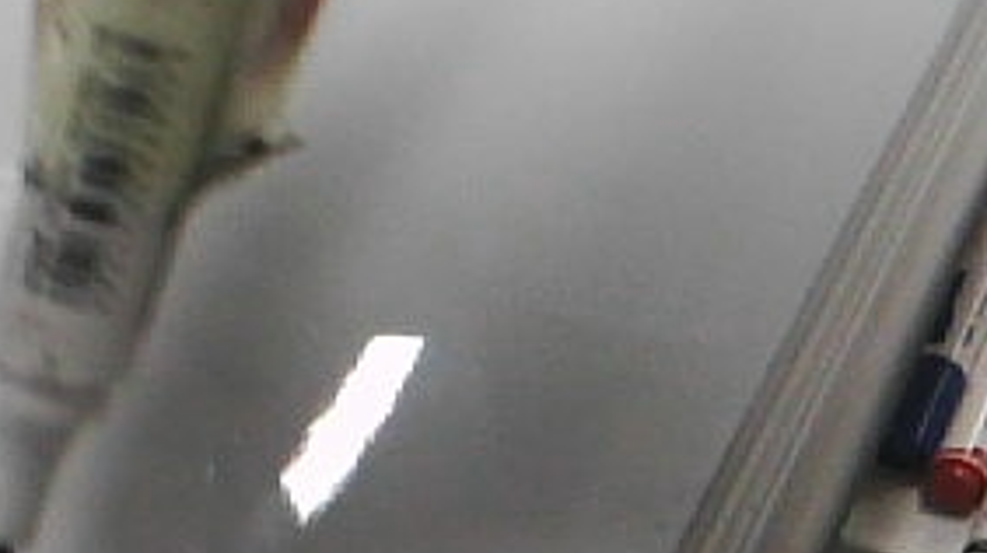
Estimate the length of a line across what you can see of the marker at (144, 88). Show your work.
Physical span: about 2.7 cm
Opposite edges: (32, 56), (288, 131)
Span in pixels = sqrt((288 - 32)^2 + (131 - 56)^2) = 267 px
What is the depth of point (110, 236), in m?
0.168
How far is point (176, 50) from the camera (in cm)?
15.7
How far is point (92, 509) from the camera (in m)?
0.211
